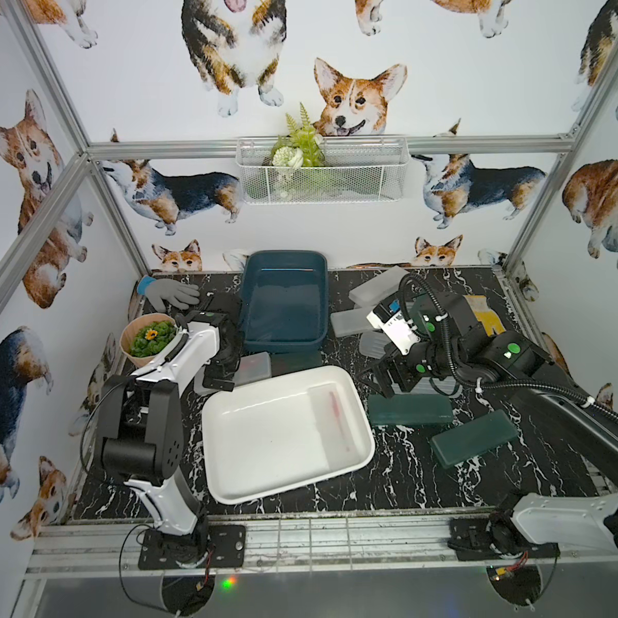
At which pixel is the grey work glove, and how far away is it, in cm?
(161, 291), 118.5 cm
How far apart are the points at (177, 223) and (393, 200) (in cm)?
63.6
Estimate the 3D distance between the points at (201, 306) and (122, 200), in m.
0.363
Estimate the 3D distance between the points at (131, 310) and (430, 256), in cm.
96.8
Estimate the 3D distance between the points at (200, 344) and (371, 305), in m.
0.609
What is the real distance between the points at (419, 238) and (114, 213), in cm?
89.5
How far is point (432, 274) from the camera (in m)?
1.243
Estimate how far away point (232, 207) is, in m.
1.114
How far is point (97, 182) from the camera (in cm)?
98.2
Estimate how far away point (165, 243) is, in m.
1.199
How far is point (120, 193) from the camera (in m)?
1.047
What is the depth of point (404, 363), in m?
0.626
